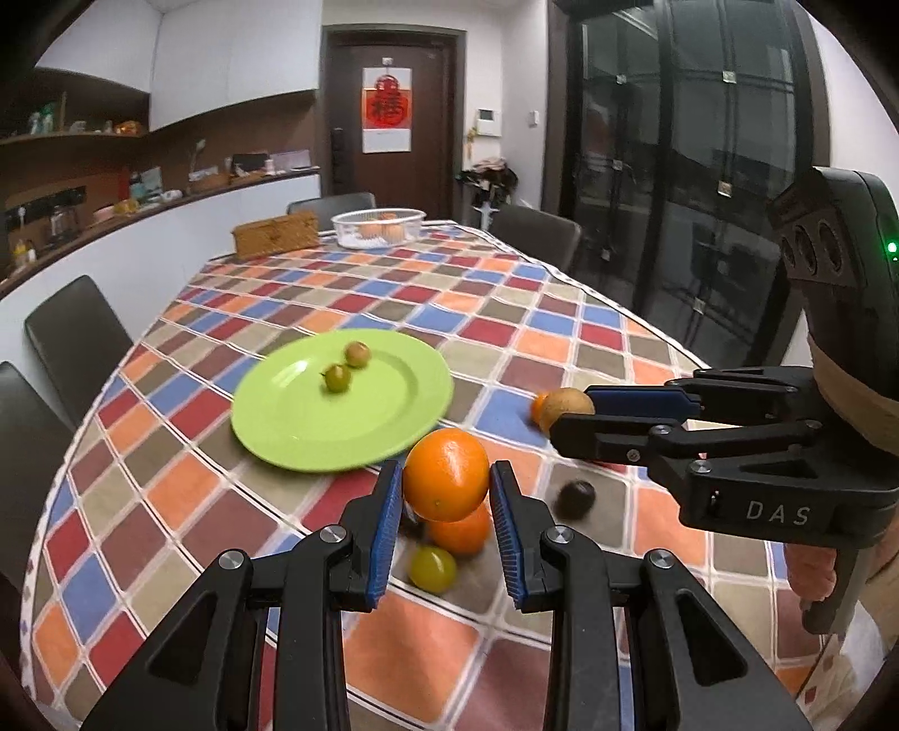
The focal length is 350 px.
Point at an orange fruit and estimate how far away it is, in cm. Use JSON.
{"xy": [448, 468], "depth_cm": 11.7}
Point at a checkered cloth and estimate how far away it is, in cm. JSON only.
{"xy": [157, 488], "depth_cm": 22.2}
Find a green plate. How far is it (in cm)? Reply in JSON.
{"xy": [285, 417], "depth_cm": 30.2}
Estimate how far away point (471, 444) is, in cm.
12.6
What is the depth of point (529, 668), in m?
0.141
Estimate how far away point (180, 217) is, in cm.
135.2
